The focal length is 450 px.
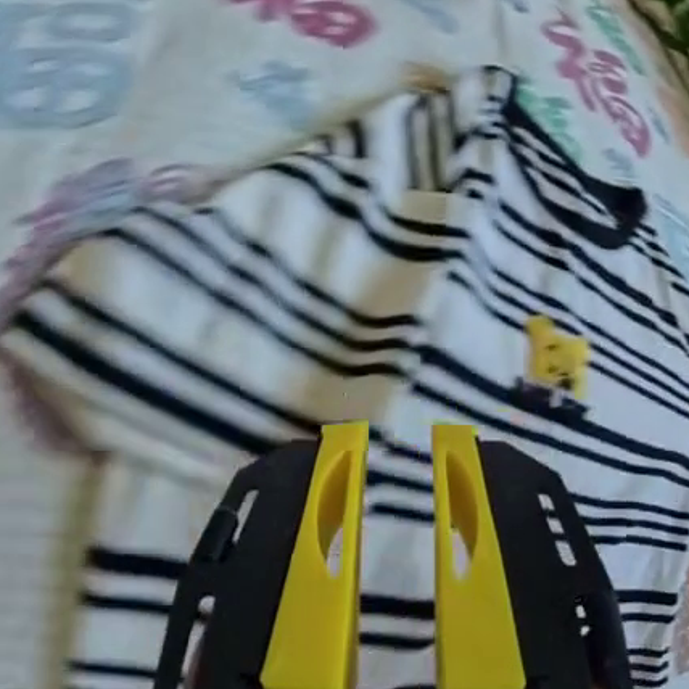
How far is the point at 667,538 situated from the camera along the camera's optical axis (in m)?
0.417

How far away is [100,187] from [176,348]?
119 millimetres

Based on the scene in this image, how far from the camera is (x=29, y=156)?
9.87 inches

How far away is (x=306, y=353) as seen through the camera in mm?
296

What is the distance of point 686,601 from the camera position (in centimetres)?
42.9

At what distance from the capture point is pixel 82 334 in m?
0.244

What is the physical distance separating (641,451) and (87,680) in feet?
1.790

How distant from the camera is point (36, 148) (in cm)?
25.3

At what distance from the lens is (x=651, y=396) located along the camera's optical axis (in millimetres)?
448

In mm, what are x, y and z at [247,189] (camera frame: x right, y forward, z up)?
(-68, 304, 107)

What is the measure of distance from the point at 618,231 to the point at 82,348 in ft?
1.710

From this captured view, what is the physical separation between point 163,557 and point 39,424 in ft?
0.344

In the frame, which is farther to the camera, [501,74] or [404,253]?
[501,74]

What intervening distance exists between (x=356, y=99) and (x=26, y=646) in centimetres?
45.8

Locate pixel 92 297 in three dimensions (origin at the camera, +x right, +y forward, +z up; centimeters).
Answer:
(-15.0, 25.0, 3.2)

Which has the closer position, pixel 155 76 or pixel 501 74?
pixel 155 76

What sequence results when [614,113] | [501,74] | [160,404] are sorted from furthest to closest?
1. [614,113]
2. [501,74]
3. [160,404]

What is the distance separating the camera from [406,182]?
358mm

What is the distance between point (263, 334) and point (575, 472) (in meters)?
0.303

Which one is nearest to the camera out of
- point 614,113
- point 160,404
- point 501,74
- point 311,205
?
point 160,404

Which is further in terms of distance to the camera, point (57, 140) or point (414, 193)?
point (414, 193)

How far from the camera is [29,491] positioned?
0.214 metres

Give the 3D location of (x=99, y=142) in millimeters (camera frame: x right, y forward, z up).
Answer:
(-166, 271, 139)
